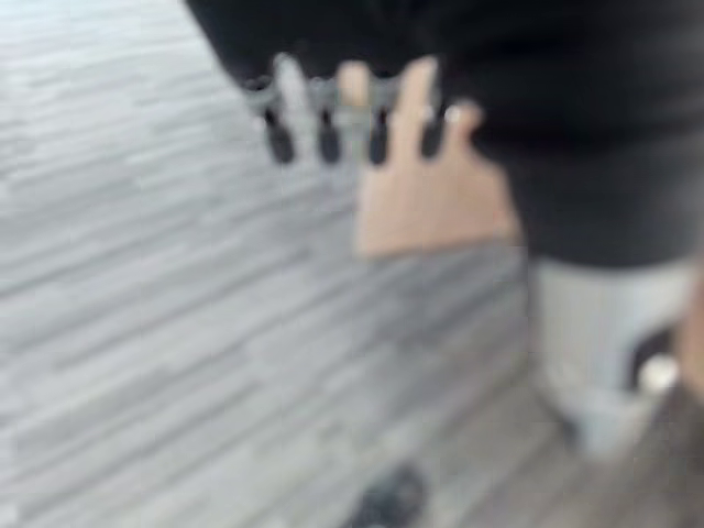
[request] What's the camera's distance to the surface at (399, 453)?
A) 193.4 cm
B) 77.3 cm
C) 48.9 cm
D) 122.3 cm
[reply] C
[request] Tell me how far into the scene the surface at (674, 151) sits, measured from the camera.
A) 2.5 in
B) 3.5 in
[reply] A
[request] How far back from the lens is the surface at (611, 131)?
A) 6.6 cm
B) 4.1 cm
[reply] A
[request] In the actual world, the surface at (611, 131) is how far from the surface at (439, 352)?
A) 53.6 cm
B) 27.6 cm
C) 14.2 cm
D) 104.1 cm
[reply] A
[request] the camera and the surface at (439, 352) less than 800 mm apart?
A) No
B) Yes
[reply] B
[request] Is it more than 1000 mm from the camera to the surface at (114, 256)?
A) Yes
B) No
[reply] B
